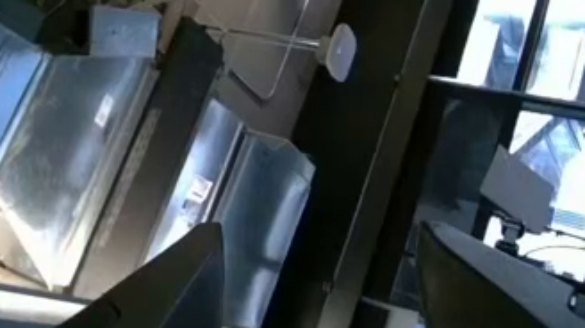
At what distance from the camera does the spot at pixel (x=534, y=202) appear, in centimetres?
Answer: approximately 341.5 centimetres
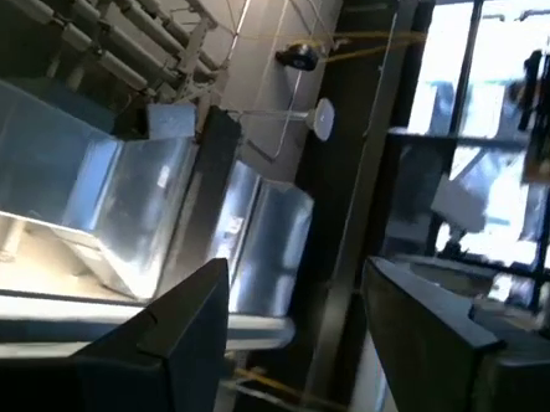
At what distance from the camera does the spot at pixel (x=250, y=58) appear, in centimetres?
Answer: approximately 320.5 centimetres
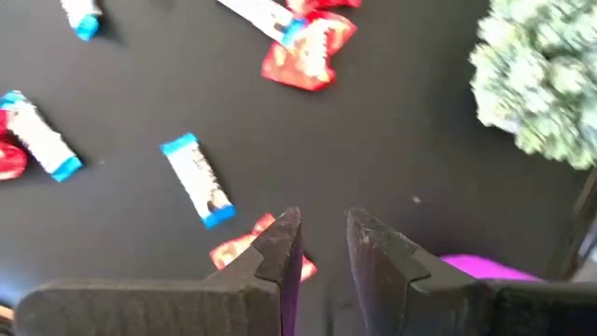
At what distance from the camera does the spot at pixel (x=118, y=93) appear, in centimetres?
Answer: approximately 30.4 centimetres
